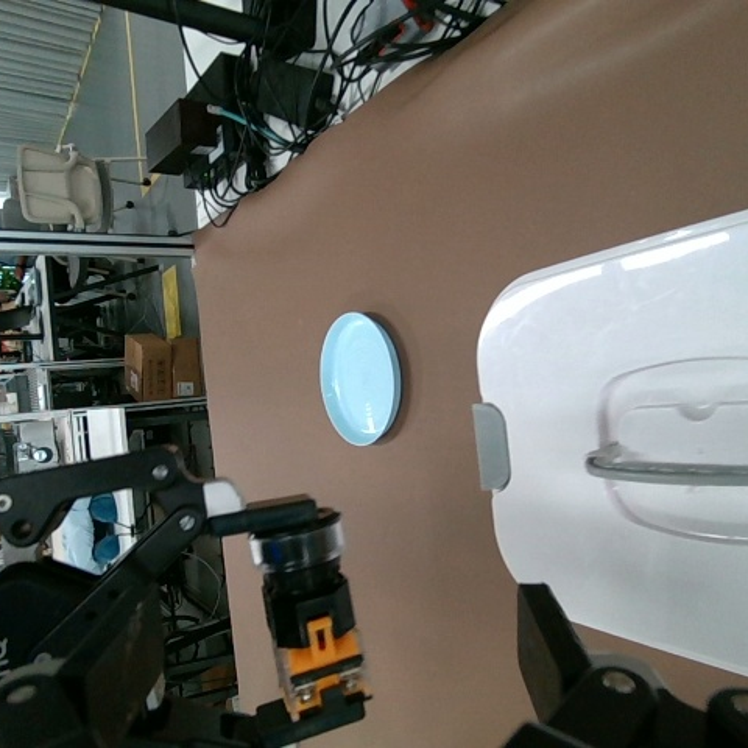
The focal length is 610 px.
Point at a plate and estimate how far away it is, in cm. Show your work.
Position in the image: (360, 362)
Opposite edges: (360, 314), (360, 444)
Apparent span = 444 - 314 = 130 px
Actual span ≈ 18.4 cm
Depth = focal length · actual span / apparent span = 610 · 18.4 / 130 = 86.3 cm
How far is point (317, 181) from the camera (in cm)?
92.4
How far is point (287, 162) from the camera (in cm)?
100.1
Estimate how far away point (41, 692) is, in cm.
10.4
